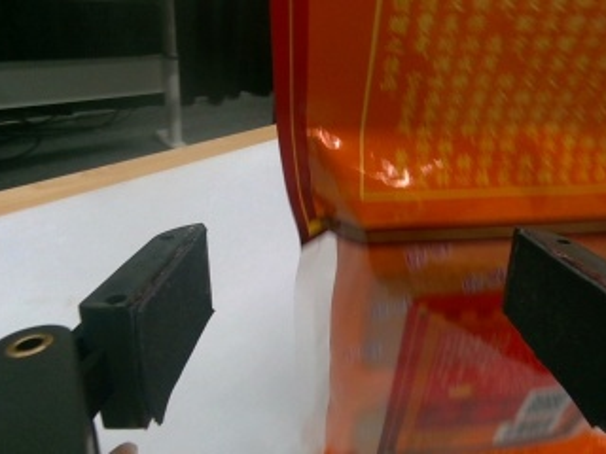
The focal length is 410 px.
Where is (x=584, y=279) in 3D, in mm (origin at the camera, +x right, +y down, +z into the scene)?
(51, 9, 72)

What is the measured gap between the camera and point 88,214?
1.198ft

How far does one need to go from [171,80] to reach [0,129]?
2.402 feet

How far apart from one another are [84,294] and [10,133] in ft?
5.930

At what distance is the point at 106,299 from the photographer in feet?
0.219

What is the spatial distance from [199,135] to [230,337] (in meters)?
1.844

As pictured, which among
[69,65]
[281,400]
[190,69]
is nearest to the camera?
[281,400]

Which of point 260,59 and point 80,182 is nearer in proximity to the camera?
point 80,182

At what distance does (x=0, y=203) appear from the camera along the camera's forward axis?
1.243 ft

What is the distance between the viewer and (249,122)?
87.06 inches

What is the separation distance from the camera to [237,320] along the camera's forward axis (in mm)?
297

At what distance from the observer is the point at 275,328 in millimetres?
296

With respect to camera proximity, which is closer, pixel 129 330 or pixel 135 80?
pixel 129 330

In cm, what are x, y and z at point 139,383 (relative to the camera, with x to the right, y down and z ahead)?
(-2.7, 2.6, 6.8)

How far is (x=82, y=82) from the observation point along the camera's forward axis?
4.982 feet

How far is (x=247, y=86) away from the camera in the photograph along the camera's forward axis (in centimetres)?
238.0

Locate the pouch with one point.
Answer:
[502,122]

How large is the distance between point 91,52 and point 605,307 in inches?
70.89
